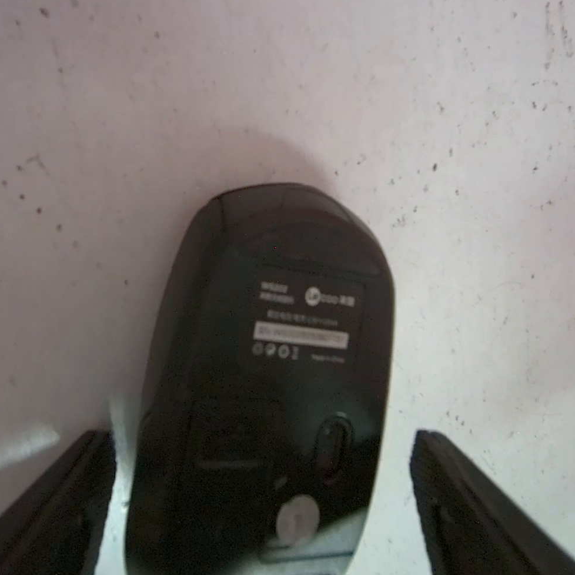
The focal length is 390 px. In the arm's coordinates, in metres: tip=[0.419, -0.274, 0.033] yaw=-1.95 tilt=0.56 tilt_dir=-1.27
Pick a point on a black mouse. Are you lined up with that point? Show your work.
Black mouse: pixel (267, 350)
Where the gripper would land: (259, 454)
Gap right in the picture: about -0.004 m
Gap up in the picture: about 0.030 m
Picture right, in the arm's axes = (cos(yaw), sin(yaw)) = (cos(-1.95), sin(-1.95)) = (-0.370, -0.929)
Picture up, in the arm's axes = (-sin(yaw), cos(yaw)) = (0.929, -0.370)
Move = gap right * picture right + gap up * picture up = -0.004 * (-0.370, -0.929) + 0.030 * (0.929, -0.370) = (0.029, -0.007) m
Goal = tip + move = (0.419, -0.274) + (0.029, -0.007) = (0.448, -0.281) m
Distance to move = sqrt(0.029^2 + (-0.007)^2) = 0.030 m
Lined up (within 0.02 m)? 0.030 >= 0.02, so no
